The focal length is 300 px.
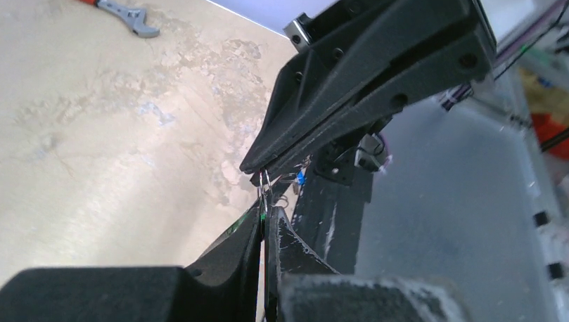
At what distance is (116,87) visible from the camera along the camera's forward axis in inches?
19.30

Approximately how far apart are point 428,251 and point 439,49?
0.46m

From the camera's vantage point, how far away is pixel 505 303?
0.50m

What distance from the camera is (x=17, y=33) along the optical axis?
484 millimetres

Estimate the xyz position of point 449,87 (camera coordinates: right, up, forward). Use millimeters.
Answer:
(76, 34, 139)

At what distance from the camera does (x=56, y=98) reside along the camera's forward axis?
0.45 m

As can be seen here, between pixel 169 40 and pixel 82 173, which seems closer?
pixel 82 173

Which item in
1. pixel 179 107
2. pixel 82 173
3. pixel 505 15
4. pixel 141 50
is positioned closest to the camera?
pixel 505 15

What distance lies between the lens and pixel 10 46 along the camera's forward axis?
46.9 cm

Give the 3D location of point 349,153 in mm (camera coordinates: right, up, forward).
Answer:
(120, 14, 561)

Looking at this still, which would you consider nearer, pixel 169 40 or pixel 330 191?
pixel 330 191

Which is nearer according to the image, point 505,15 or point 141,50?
point 505,15

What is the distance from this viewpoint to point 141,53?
1.791 feet

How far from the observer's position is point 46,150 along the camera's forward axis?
0.40 m

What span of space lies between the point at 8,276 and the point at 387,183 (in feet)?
1.80

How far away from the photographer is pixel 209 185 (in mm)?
453

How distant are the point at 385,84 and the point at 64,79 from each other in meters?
0.52

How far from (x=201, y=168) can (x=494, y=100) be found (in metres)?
0.85

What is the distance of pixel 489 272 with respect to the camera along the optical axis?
0.53 metres

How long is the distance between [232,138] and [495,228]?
53.8 cm

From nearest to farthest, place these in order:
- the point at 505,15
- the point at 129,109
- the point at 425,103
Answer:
the point at 505,15, the point at 129,109, the point at 425,103

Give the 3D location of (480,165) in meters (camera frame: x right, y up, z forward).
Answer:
(0.446, -0.010, 0.680)

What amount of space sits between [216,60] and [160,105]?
16.1cm
